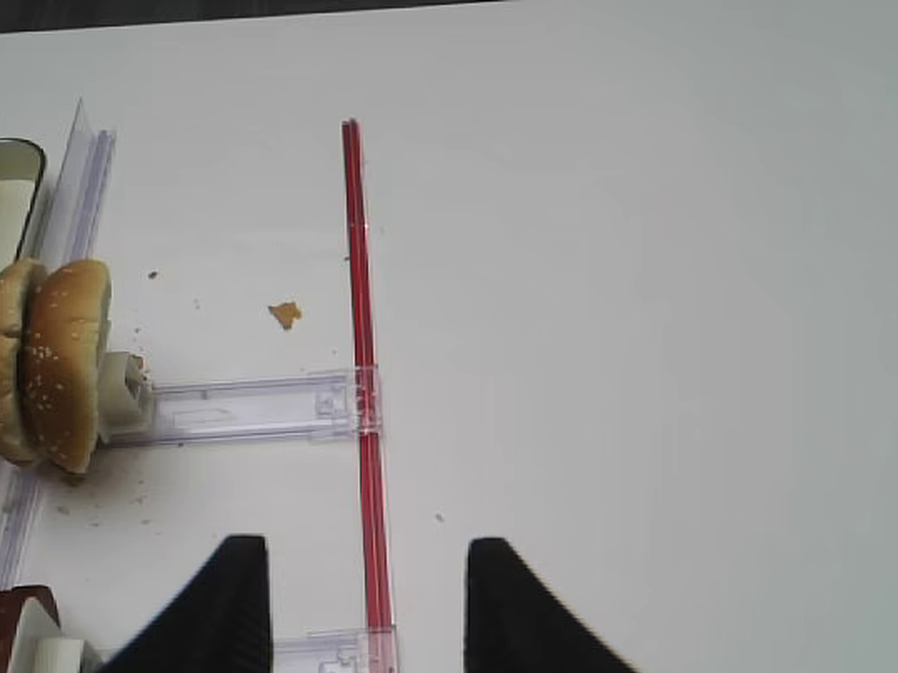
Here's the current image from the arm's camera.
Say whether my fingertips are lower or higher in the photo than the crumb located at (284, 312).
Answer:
lower
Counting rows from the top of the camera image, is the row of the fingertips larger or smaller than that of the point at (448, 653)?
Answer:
smaller
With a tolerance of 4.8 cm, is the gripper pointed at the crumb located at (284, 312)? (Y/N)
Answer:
N
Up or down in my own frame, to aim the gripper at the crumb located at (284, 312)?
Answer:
down
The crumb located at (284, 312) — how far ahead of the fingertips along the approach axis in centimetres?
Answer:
31.5 cm
